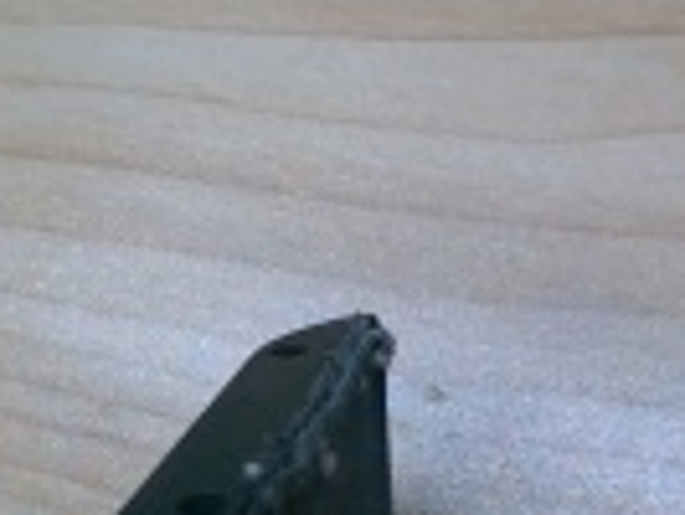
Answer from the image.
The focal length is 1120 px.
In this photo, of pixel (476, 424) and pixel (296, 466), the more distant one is pixel (476, 424).
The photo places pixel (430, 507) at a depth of 11 centimeters.
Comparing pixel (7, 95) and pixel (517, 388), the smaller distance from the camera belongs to pixel (517, 388).
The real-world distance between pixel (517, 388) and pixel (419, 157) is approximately 3 centimeters.
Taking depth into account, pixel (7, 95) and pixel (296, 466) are 9 centimeters apart.
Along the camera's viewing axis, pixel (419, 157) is 13 centimeters out.
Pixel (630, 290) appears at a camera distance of 12 centimeters.
